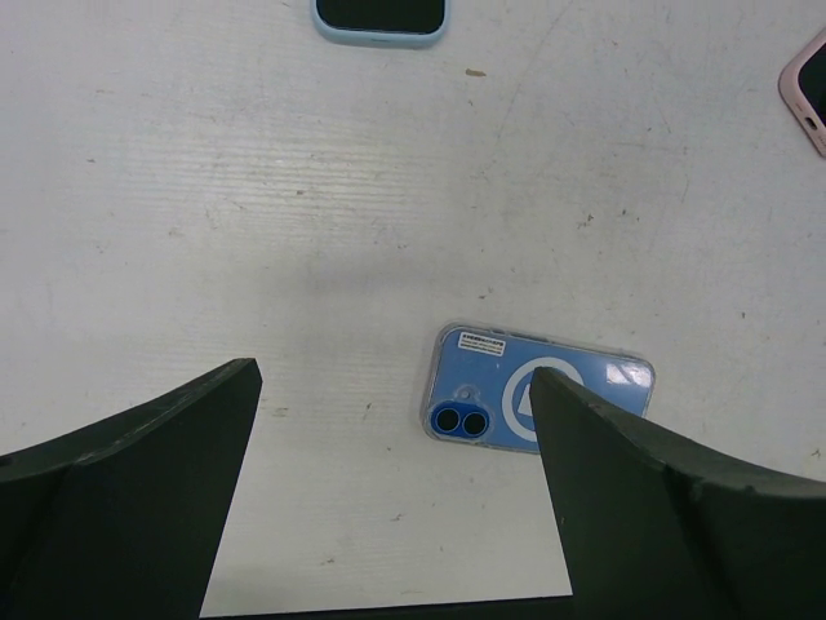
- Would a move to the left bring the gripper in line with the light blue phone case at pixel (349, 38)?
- yep
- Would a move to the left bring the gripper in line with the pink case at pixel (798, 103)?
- nope
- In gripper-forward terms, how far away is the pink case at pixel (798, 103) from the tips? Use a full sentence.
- The approach depth from the fingertips to the pink case at pixel (798, 103) is about 23.6cm.
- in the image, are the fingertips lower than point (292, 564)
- Nope.
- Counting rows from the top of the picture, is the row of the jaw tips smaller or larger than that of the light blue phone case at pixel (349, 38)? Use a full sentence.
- The row number is larger for the jaw tips.
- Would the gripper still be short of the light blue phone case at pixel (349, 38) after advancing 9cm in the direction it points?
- yep
